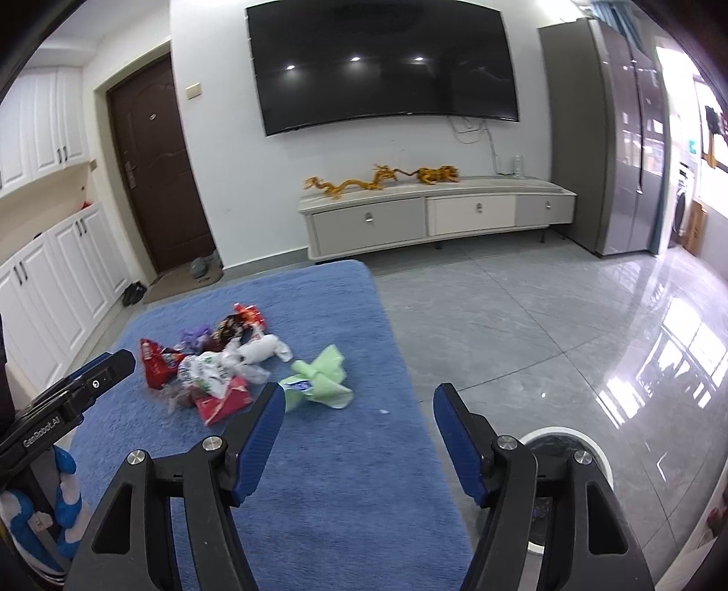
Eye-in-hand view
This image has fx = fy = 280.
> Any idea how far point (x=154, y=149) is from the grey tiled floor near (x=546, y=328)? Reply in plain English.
About 2.88 metres apart.
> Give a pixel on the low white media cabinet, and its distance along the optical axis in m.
(x=432, y=214), 1.39 metres
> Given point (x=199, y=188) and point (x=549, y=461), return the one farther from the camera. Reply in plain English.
Point (x=199, y=188), it's more distant.
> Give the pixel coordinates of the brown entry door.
(x=154, y=168)
